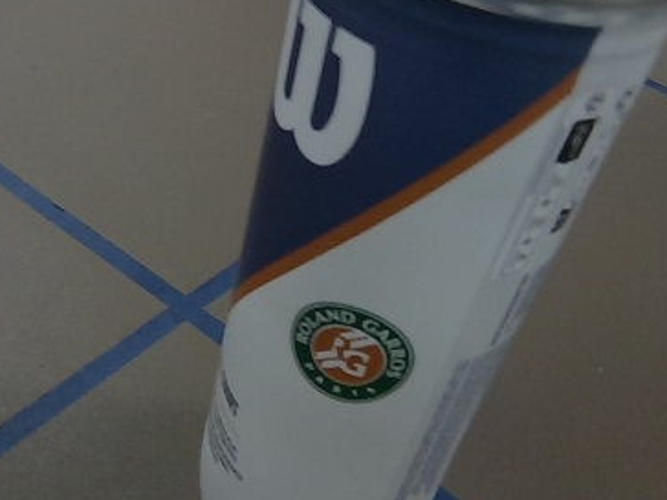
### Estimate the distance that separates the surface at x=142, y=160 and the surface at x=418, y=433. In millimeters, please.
Straight line: 254mm.

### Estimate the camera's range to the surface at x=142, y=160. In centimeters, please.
It's 42.2cm away.

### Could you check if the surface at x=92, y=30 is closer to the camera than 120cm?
yes

